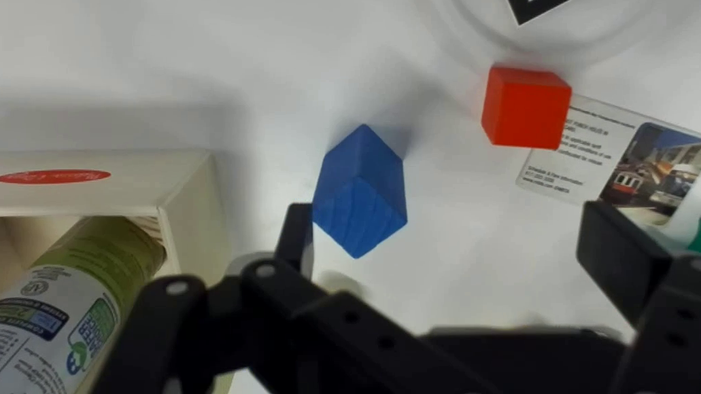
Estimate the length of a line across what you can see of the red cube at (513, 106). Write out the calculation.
Real size ≈ 3.7 cm
Edge pixels: (483, 103), (568, 114)
Size in pixels = sqrt((568 - 483)^2 + (114 - 103)^2) = 86 px
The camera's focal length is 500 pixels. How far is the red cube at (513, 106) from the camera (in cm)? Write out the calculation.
Distance = focal length * real size / size in pixels = 500 * 3.7 / 86 = 21.5 cm
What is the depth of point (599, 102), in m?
0.240
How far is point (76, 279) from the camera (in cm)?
23.0
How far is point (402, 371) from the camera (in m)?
0.076
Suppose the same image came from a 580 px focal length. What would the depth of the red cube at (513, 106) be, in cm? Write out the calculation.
Distance = focal length * real size / size in pixels = 580 * 3.7 / 86 = 25.0 cm
